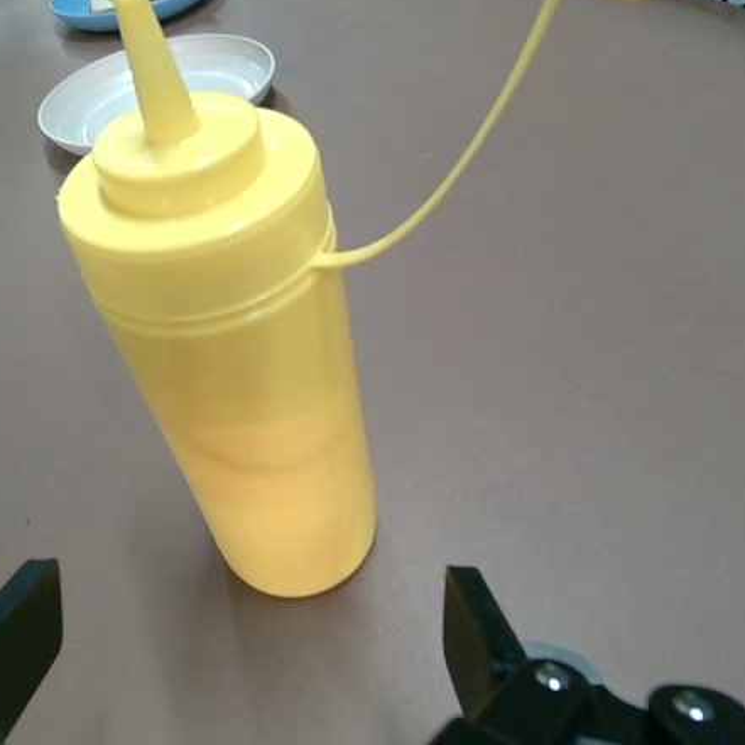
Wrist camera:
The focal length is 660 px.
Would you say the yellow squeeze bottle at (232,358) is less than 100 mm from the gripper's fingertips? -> yes
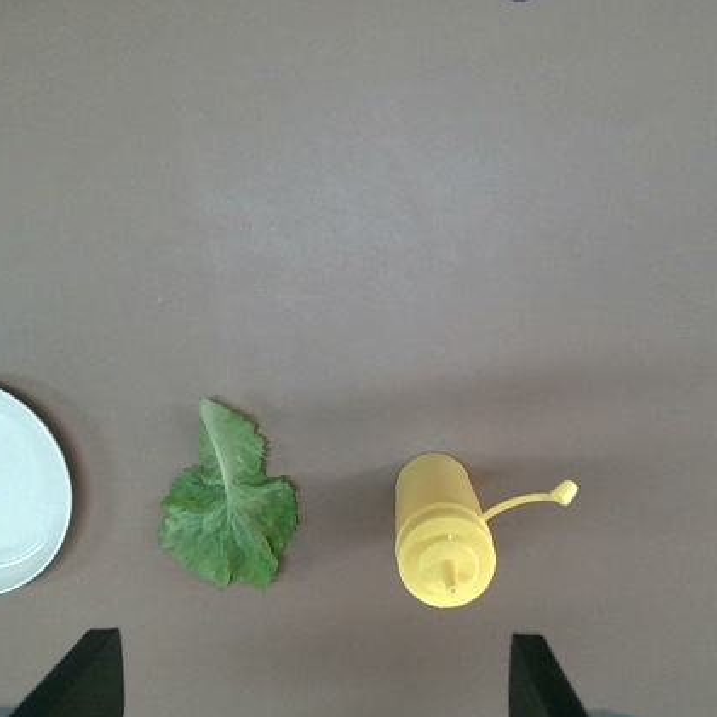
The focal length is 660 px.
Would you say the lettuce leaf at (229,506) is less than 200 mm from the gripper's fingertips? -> no
